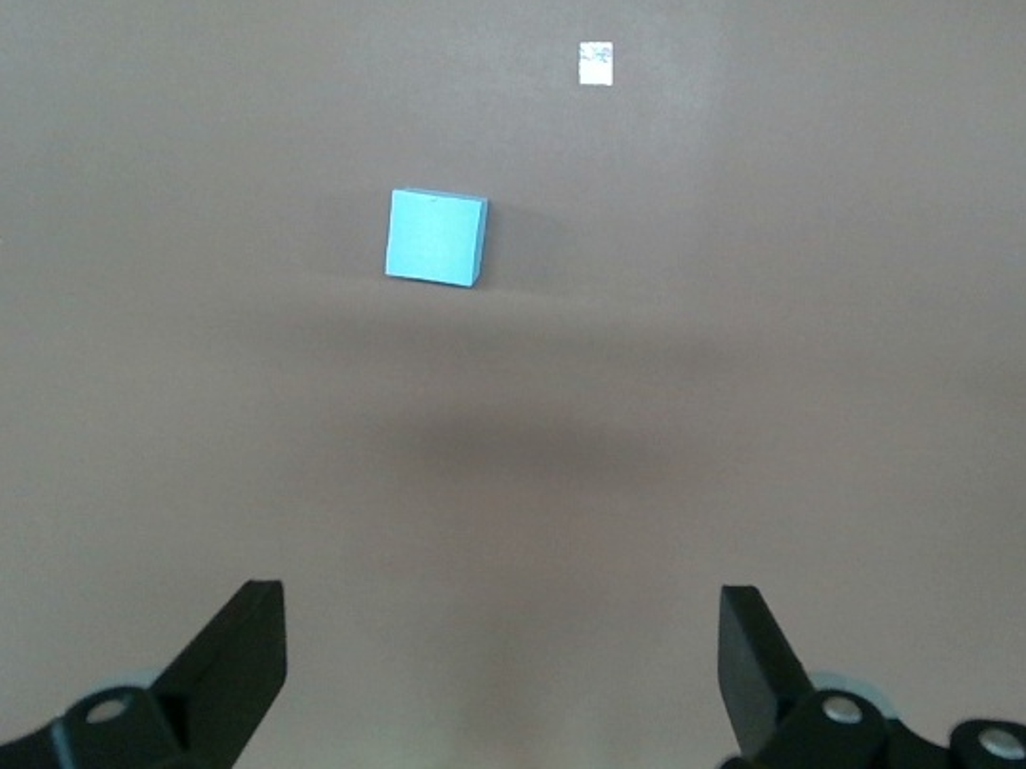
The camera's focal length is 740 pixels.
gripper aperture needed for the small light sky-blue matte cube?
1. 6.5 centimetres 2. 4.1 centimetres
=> 1
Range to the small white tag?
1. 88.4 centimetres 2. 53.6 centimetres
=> 2
